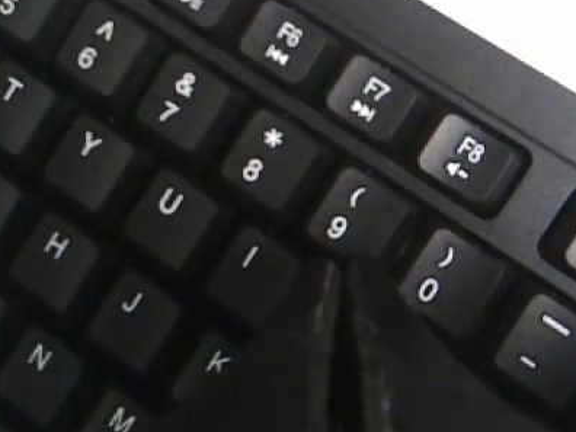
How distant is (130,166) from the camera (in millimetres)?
135

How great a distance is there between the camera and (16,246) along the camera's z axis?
5.54 inches

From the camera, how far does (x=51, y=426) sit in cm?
14.1

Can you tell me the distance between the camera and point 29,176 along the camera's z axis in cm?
14.1

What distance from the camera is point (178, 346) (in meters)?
0.134

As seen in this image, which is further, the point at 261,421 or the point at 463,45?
the point at 463,45

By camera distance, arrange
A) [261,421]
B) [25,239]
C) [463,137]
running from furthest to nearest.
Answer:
[25,239]
[463,137]
[261,421]

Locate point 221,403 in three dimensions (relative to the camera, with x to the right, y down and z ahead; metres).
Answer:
(-0.006, 0.019, 0.074)

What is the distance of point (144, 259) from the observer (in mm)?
136

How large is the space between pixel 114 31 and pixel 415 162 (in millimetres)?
61

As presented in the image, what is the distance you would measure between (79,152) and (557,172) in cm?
8.7

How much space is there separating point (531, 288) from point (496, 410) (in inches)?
2.04

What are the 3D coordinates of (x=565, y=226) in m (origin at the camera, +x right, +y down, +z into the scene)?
(0.047, 0.002, 0.119)

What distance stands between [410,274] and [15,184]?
0.076 m

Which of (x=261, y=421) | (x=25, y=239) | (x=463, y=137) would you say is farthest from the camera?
(x=25, y=239)

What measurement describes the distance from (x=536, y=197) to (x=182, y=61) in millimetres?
68

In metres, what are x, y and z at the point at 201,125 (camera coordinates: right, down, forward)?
(-0.016, -0.016, 0.131)

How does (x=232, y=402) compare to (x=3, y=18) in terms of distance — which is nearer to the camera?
(x=232, y=402)

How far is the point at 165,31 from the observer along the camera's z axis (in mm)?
135

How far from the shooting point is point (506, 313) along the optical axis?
0.396 feet

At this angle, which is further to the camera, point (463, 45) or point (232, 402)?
point (463, 45)

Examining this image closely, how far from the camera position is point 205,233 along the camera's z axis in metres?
0.132

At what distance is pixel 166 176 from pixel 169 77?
0.72 inches
